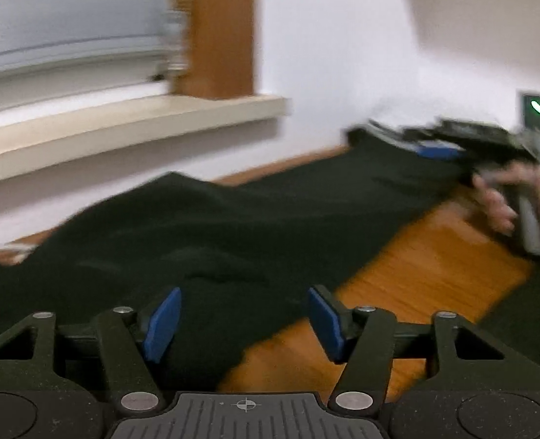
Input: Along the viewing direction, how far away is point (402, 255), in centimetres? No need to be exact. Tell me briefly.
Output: It's roughly 36 cm from the lens.
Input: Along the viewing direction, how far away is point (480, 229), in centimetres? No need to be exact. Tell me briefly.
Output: It's roughly 41 cm from the lens.
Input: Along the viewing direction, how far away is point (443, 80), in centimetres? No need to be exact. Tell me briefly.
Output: It's roughly 82 cm from the lens.
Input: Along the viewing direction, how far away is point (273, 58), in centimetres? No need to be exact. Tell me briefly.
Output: It's roughly 51 cm from the lens.
